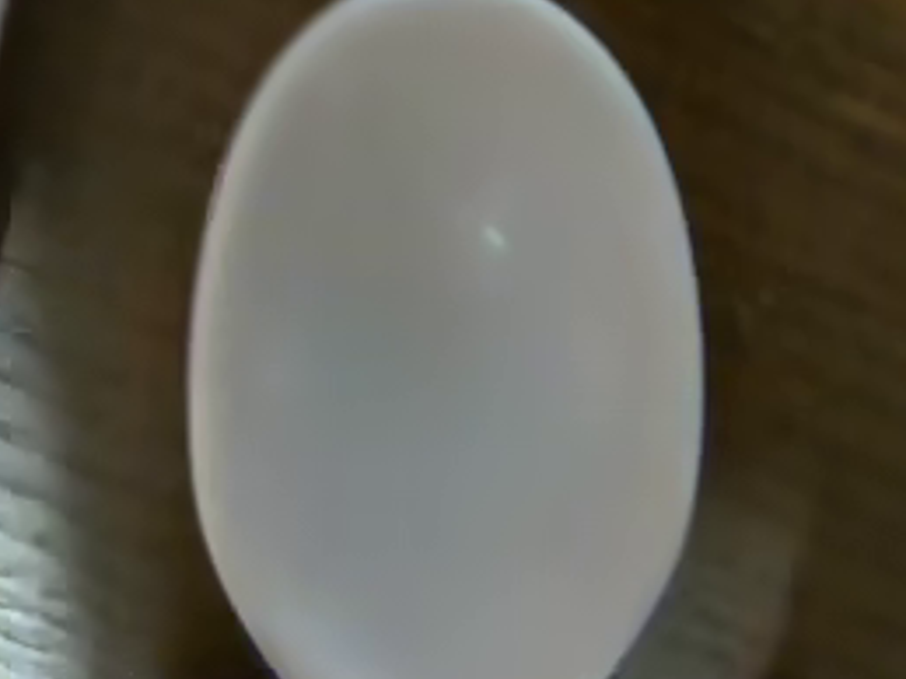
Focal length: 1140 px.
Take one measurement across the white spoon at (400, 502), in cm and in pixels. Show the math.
True size ≈ 3.2 cm
Opposite edges: (201, 502), (690, 502)
Apparent size = 690 - 201 = 489 px
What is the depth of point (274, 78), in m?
0.061
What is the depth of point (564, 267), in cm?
6.5
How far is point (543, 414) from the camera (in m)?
0.070
